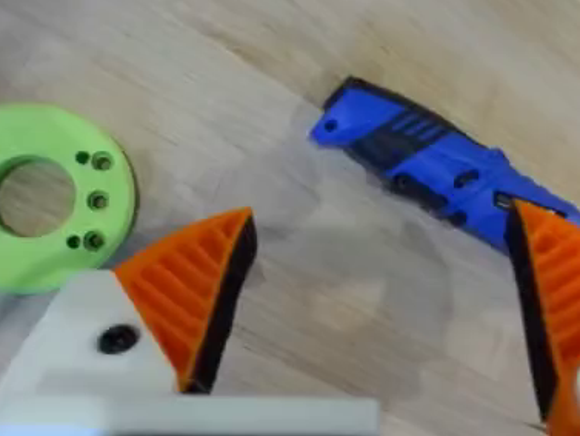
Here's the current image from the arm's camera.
the spot at (488,250) observed depth ... 35.7 centimeters
the spot at (479,425) range from camera ... 34.9 centimeters
how much farther the spot at (460,290) is than the spot at (476,193) ... 5.0 centimeters
estimated depth of the spot at (362,23) ... 34.3 centimeters
sensor-to-spot at (106,261) distance ... 30.2 centimeters
the spot at (443,164) camera range ... 29.9 centimeters
